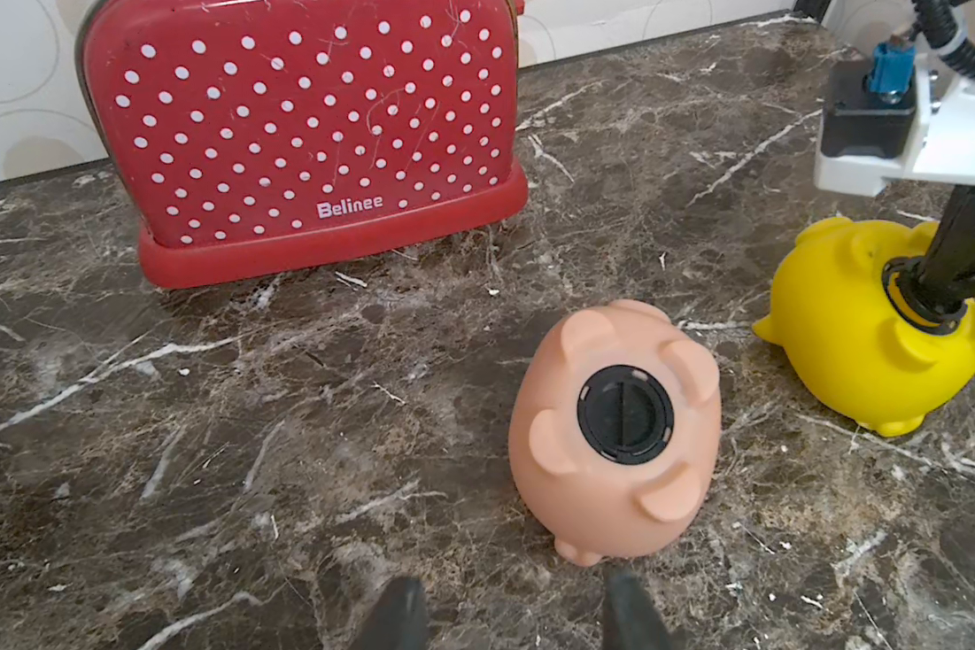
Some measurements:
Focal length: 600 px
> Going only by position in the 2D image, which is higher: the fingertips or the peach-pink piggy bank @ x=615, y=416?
the peach-pink piggy bank @ x=615, y=416
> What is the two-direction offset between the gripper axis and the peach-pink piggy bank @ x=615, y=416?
right 48 mm / down 88 mm
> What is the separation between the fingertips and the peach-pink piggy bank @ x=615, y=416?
183 mm
